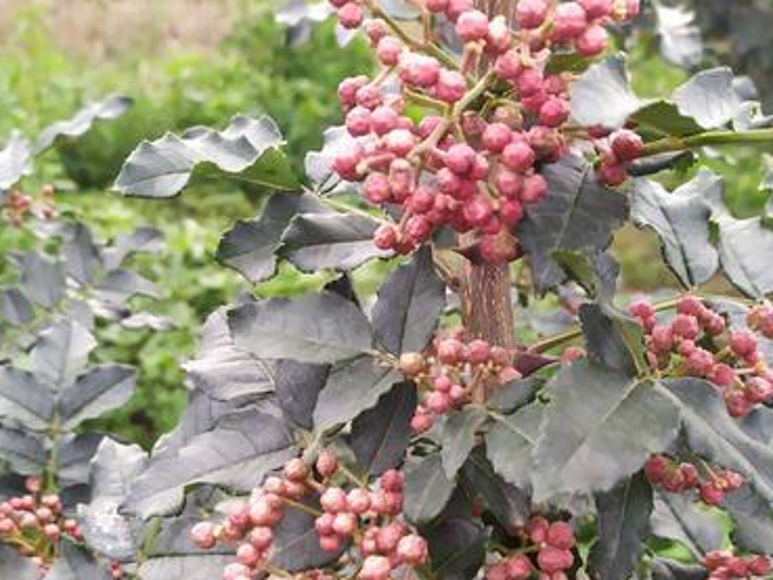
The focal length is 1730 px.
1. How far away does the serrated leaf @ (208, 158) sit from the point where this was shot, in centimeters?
44.3 cm
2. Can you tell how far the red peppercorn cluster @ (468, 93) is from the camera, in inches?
16.3 in
